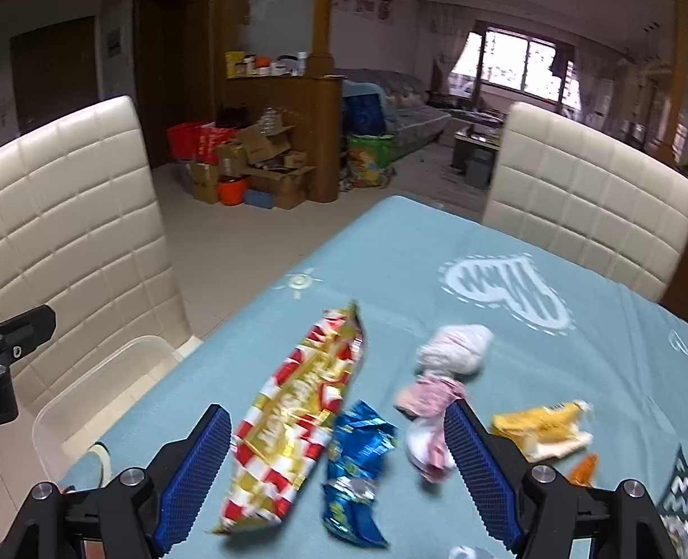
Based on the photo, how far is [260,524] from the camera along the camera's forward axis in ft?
0.464

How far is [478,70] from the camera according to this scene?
4.665 metres

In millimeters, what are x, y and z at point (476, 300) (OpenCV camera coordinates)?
(141, 20, 350)

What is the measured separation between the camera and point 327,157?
2.215 m

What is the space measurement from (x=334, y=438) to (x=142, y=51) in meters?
3.756

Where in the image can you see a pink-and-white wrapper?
(430, 423)

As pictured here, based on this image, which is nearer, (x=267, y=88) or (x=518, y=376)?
(x=518, y=376)

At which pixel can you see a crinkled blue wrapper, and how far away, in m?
[356, 466], 0.175 m

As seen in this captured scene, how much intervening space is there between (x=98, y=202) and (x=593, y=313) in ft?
2.318

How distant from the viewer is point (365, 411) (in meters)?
0.204

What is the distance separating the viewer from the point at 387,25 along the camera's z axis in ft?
12.501

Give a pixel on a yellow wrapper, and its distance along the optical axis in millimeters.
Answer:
(543, 427), 204 millimeters

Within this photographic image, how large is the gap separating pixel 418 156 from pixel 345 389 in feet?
12.033

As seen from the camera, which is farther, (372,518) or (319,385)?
(319,385)

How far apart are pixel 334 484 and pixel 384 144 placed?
8.559ft

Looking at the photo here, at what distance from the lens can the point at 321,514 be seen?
0.173 m

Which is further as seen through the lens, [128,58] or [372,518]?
[128,58]

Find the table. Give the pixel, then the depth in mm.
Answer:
[393,247], 425 mm

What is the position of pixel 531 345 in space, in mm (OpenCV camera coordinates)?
(184, 60, 299)

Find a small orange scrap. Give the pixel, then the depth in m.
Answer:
(584, 466), 0.180 m

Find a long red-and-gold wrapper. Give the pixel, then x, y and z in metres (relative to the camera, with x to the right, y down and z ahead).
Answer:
[294,423], at (-0.034, 0.098, 0.221)

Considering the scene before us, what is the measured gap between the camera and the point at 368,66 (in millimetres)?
3876

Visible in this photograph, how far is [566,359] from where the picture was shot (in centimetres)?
28.6
